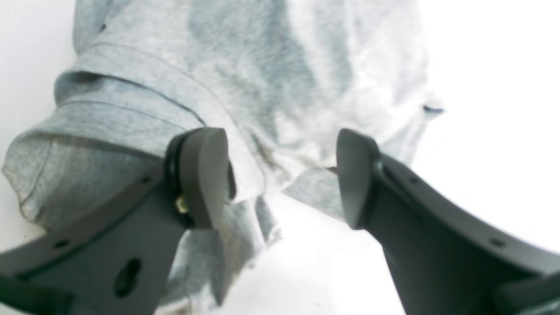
The distance between the camera and point (x=18, y=51) comes out to 21.9 centimeters.
In this image, the depth of point (x=17, y=48) is roughly 21.9 centimeters.
The camera sees point (x=6, y=125) at a depth of 21.0 centimeters.
